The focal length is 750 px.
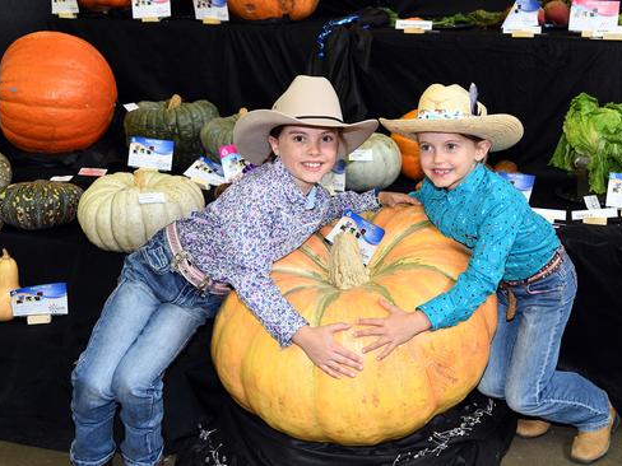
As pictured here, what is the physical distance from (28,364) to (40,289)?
28 centimetres

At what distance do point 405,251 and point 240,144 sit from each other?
61 cm

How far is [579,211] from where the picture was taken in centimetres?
276

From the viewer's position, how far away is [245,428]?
239cm

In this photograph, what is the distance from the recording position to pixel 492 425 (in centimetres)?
248

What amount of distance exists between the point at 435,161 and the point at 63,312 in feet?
5.02

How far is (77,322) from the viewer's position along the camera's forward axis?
2.78m

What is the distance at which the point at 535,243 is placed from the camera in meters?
2.19

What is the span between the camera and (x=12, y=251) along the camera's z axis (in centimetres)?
303

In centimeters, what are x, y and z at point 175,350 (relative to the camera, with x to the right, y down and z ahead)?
(-41, 36, 231)

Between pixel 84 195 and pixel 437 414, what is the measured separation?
1555 millimetres

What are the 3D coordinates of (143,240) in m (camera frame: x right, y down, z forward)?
(-0.62, 0.03, 2.80)

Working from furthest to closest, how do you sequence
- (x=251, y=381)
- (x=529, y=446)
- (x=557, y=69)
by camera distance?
(x=557, y=69), (x=529, y=446), (x=251, y=381)

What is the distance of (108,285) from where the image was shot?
9.66ft

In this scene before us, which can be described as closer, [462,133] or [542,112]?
[462,133]

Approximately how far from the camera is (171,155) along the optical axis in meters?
3.39

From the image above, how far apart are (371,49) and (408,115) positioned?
22.4 inches

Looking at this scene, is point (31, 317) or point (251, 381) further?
point (31, 317)

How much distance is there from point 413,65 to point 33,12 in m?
2.20

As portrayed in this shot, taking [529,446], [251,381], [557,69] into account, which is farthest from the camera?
[557,69]

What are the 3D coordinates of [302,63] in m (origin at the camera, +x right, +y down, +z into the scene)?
(-0.04, -0.83, 3.63)

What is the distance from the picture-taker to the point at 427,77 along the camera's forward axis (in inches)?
134
